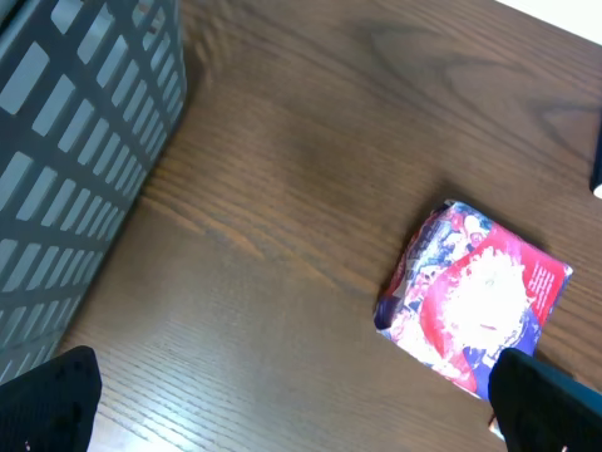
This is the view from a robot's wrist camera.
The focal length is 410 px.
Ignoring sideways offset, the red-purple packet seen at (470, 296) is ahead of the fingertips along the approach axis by 19 cm.
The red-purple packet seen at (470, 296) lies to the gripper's right.
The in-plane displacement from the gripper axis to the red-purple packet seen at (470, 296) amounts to 14 cm right and 12 cm down.
